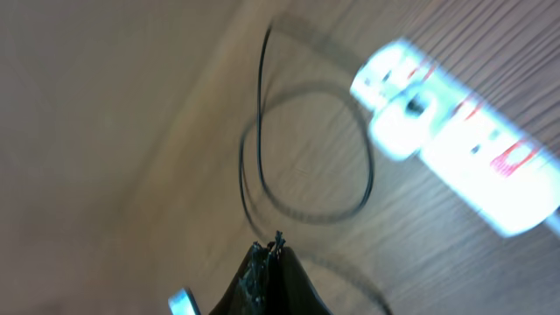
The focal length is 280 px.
Given the point at column 38, row 165 and the point at column 477, row 276, the farther one from the lens is the point at column 38, row 165.
From the point at column 517, row 101 to the point at column 347, row 219 it is 0.20 meters.
Looking through the camera, the point at column 171, row 141 is about 0.57 meters away.
The point at column 424, row 235 sits 0.30 meters from the camera.
The distance between the lens and the point at column 517, row 101 is 0.25 meters.
The distance between the lens and the point at column 511, row 94 is 0.25 meters.
